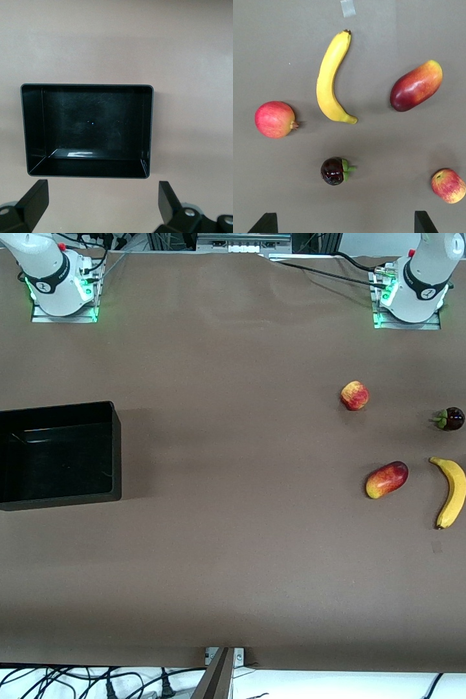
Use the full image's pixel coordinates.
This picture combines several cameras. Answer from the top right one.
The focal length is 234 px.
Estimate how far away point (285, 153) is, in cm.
54.7
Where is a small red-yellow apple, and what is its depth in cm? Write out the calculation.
Location: (449, 185)
Endpoints: (438, 196), (459, 175)
Apparent size = √((459 - 438)² + (196 - 175)²) = 30 px
Real size ≈ 6.5 cm
Distance from the camera = focal length × real size / apparent size = 234 × 6.5 / 30 = 50.7 cm
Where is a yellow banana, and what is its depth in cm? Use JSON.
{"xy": [330, 82], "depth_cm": 46.7}
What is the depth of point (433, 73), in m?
0.443
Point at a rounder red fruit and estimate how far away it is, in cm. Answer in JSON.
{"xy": [275, 119], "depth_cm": 45.2}
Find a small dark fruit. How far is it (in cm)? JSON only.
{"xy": [332, 171], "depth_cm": 50.4}
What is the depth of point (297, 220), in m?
0.605
